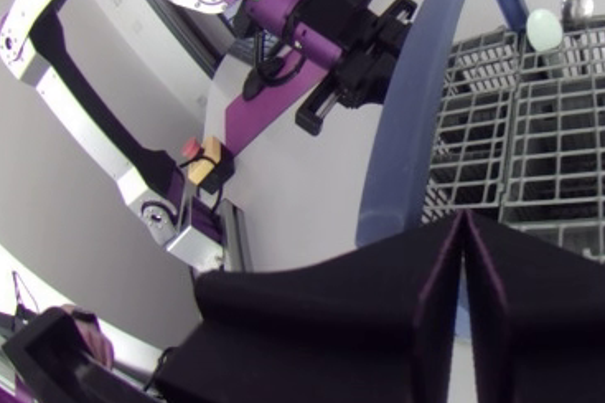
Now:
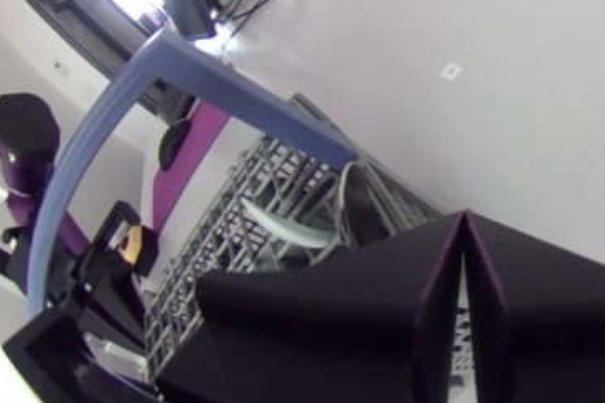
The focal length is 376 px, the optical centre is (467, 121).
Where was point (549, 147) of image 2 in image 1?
out of view
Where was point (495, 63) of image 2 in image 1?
out of view
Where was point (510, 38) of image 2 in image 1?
out of view
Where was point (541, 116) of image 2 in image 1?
out of view
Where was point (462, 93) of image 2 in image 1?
out of view
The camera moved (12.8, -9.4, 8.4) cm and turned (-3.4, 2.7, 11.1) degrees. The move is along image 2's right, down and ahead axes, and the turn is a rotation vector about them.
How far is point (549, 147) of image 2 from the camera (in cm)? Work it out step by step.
In image 1: out of view, so can't triangulate
Depth ≈ 24.4 cm
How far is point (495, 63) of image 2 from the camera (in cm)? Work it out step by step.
In image 1: out of view, so can't triangulate
Depth ≈ 31.0 cm
